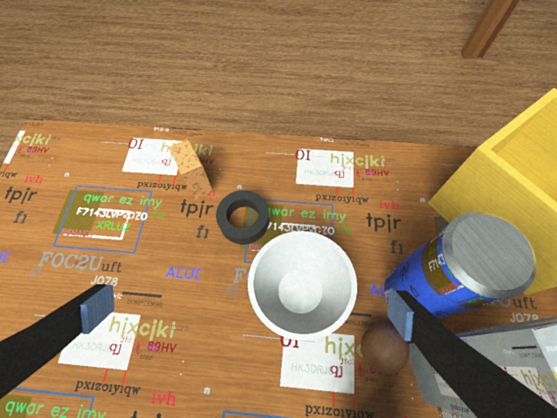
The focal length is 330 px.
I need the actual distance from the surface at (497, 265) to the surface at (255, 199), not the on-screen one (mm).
213
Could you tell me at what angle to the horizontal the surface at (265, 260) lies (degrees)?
64
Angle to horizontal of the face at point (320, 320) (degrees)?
62
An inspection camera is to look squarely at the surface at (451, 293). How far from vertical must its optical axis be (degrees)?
90
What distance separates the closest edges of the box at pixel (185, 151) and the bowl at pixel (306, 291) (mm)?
96
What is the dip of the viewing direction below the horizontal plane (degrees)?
65
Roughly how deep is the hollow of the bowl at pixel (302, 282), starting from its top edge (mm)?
39
